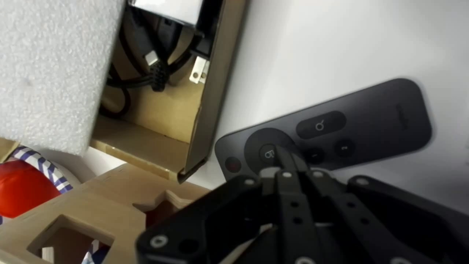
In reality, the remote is 5 centimetres wide.
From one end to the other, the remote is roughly 14 centimetres.
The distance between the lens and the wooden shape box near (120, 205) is 18 centimetres.
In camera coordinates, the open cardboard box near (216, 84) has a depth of 18 centimetres.
